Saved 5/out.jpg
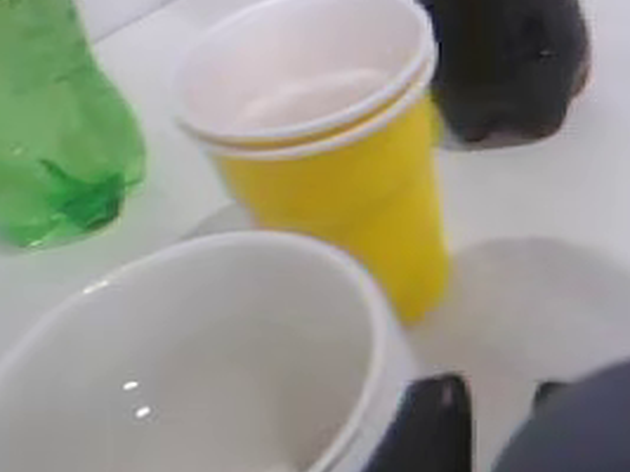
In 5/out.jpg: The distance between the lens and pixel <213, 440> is 28.1 cm.
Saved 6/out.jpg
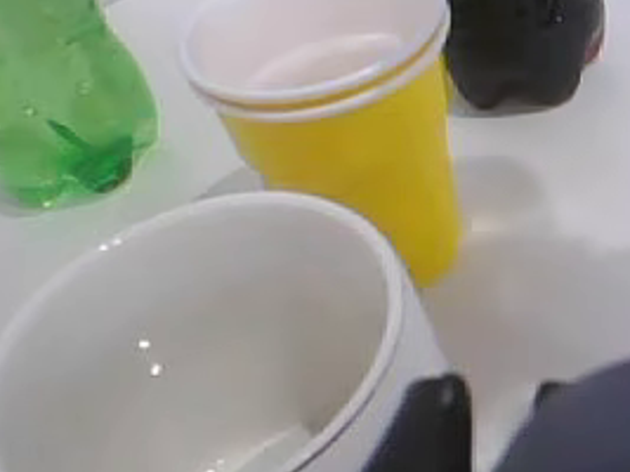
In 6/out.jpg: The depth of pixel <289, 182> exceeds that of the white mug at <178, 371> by 4.5 cm.
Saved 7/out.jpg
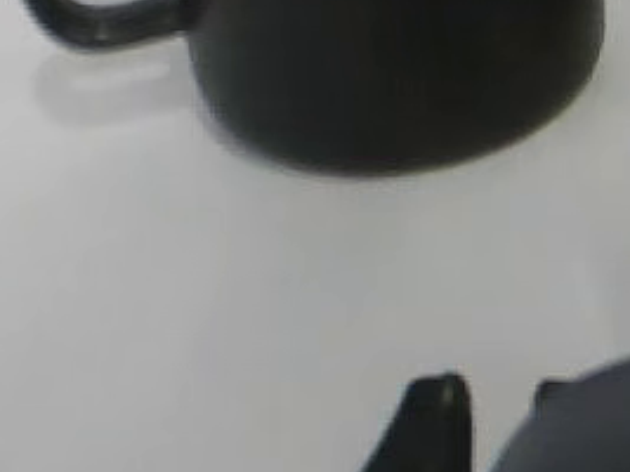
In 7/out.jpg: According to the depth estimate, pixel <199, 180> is 23.5 cm from the camera.
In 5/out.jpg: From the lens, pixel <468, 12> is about 37.8 cm away.
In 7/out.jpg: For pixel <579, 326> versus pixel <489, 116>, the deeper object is pixel <489, 116>.
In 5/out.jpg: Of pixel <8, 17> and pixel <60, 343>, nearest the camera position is pixel <60, 343>.
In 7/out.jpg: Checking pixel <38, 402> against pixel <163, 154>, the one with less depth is pixel <38, 402>.
